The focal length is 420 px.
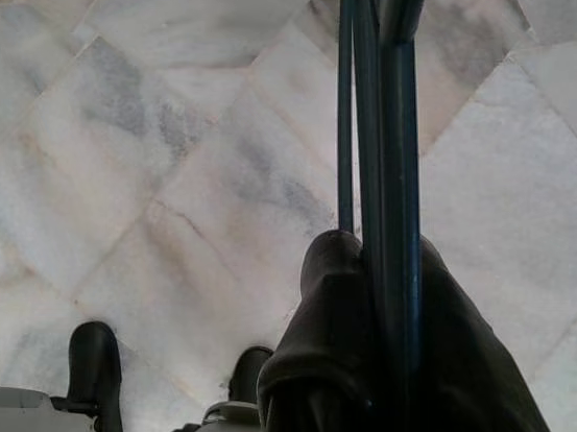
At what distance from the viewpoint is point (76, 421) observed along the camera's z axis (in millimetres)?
525

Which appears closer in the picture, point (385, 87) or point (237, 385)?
point (385, 87)

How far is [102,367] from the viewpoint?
59.0cm

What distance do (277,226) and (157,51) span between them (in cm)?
35.3

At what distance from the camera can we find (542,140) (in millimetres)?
634

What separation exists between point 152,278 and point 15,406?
233 millimetres

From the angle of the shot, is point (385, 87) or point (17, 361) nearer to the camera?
point (385, 87)

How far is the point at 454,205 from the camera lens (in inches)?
24.56

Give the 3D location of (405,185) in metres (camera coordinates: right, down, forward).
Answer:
(0.017, -0.005, 0.062)

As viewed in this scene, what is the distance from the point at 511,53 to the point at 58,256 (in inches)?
30.59

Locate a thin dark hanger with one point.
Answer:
(381,121)

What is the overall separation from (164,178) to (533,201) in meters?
0.566

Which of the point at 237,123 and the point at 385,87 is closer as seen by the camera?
the point at 385,87

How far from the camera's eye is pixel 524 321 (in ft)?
1.971

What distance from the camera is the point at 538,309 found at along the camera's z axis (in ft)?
1.977

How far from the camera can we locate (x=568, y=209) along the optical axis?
619 millimetres

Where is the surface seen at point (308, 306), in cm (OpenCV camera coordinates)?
(0.3, 1.5, 6.8)

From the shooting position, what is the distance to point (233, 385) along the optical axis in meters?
0.581
